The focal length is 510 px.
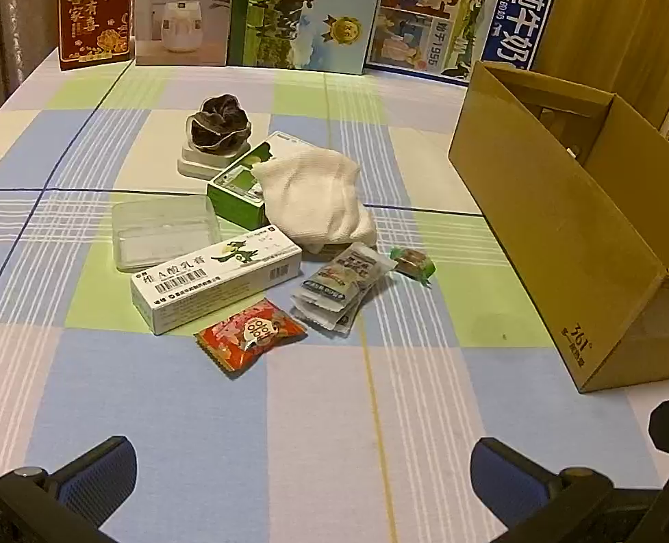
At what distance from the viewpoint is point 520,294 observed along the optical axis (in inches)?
17.04

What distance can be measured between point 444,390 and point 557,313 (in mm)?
128

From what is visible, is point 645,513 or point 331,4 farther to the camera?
point 331,4

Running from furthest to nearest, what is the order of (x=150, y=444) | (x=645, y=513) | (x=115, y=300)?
1. (x=115, y=300)
2. (x=150, y=444)
3. (x=645, y=513)

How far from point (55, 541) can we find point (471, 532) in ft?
0.87

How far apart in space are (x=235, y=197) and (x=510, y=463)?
0.35 meters

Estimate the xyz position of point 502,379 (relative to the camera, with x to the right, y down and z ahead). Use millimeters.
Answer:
(125, 78, 358)

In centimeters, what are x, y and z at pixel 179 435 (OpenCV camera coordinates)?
(-9.2, 9.7, 28.3)

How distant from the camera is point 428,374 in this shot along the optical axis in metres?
0.35

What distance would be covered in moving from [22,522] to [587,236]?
381 millimetres

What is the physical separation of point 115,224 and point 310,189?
0.556 ft

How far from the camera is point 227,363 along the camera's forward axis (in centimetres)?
31.8

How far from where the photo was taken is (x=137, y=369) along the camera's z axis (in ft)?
1.02

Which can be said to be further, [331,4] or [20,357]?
[331,4]

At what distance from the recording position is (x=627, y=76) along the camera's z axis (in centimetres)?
89.1

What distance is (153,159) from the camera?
0.49m

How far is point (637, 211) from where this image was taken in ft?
1.75

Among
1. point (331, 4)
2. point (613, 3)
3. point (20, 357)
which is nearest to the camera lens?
point (20, 357)

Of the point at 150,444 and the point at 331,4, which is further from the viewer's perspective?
the point at 331,4

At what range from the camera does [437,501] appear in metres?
0.28

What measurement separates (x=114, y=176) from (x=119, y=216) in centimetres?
6.6

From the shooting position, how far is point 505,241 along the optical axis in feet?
1.54

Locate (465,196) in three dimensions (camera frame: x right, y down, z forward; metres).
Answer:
(0.140, -0.082, 0.534)
